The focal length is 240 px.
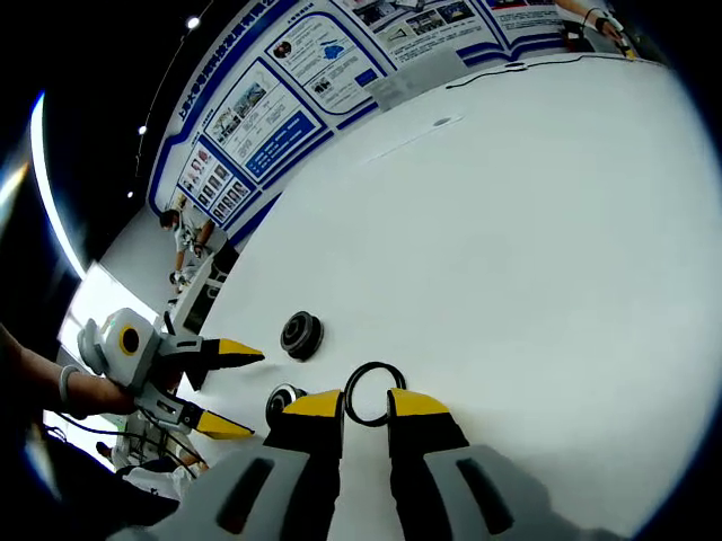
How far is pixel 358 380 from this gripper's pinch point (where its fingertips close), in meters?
0.03

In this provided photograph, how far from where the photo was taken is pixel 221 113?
1.76 metres

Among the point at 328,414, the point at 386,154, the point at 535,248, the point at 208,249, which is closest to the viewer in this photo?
the point at 328,414

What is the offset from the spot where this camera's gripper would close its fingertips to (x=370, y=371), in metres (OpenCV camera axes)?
(-0.001, 0.002, 0.030)

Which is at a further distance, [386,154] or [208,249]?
[208,249]

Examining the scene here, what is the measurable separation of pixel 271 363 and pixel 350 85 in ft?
7.33

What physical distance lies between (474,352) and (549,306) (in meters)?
0.05

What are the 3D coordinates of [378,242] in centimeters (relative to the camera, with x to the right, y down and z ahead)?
(1.3, -3.7, 24.7)

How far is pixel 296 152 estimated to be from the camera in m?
2.19

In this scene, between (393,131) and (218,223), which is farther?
(218,223)

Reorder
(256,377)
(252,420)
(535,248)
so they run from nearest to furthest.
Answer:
(535,248), (252,420), (256,377)

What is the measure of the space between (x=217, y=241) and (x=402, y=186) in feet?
7.88

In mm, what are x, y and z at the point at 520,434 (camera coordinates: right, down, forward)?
(73, 73, 76)

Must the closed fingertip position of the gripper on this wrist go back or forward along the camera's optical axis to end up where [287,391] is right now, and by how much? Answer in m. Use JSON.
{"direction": "forward", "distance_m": 0.037}

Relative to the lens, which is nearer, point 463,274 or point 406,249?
point 463,274

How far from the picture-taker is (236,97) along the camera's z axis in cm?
163.4

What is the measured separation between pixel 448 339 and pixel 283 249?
0.37 m

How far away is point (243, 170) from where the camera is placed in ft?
7.79

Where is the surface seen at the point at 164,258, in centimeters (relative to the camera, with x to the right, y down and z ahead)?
(-340.4, -33.3, 296.7)

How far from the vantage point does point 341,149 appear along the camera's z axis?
78.1cm

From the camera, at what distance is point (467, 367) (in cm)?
11.7

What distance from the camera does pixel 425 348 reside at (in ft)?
0.46

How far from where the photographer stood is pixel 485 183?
0.649 ft

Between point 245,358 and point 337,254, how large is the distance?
0.522 feet

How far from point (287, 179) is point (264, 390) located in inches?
105.72

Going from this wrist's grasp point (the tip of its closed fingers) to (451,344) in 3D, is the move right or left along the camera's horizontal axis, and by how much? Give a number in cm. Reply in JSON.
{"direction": "right", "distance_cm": 4.7}

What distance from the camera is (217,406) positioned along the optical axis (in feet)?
0.82
